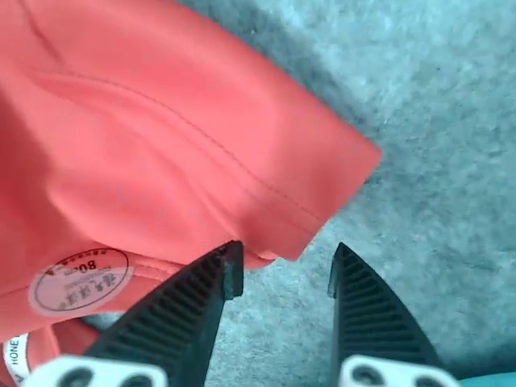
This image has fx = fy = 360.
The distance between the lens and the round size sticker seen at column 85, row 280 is 6 in.
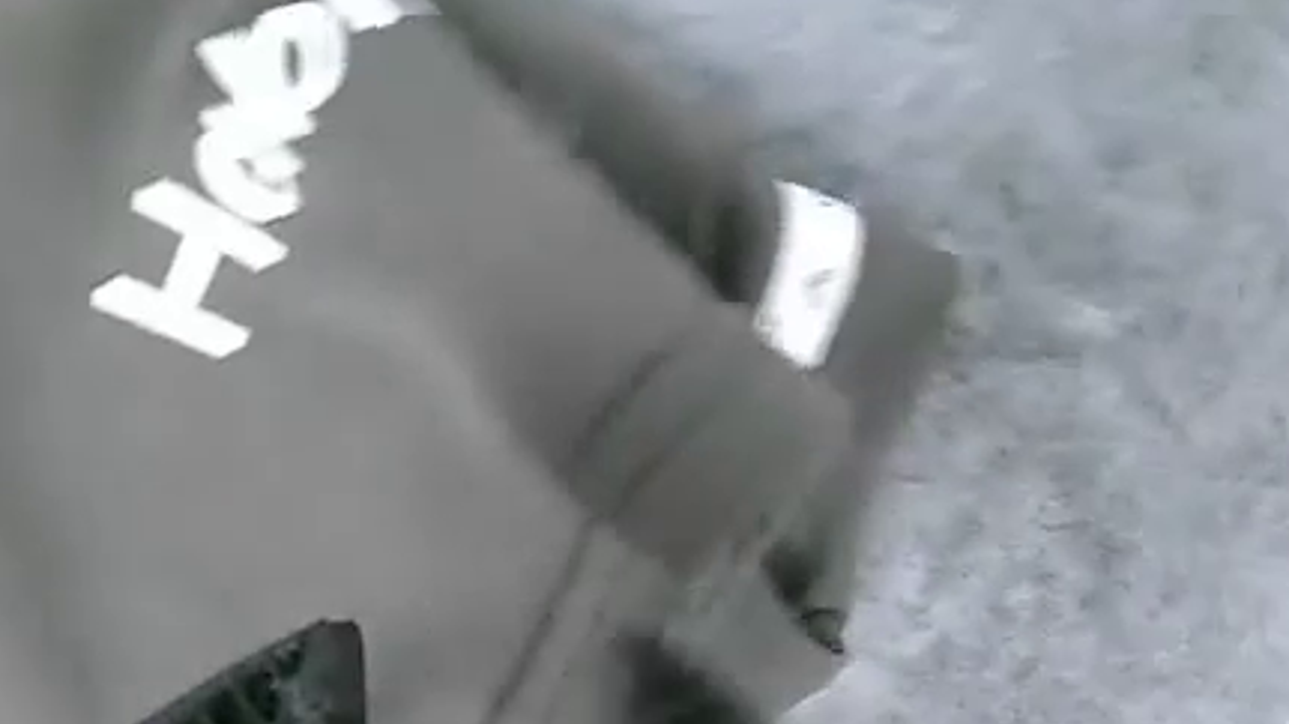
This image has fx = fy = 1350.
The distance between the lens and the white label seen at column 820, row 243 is 7 in.
